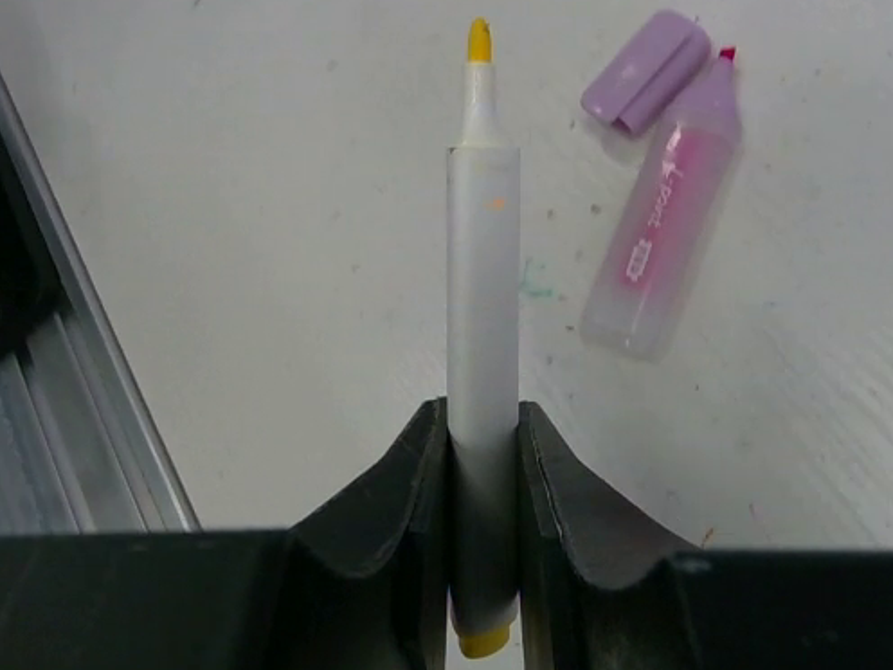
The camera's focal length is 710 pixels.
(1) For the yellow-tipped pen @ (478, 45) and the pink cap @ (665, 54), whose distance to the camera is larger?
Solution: the pink cap
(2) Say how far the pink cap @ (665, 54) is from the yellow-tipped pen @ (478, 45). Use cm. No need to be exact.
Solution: ~10 centimetres
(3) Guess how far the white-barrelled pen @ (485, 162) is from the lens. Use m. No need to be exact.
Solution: ~0.12 metres
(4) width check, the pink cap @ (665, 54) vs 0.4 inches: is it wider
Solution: yes
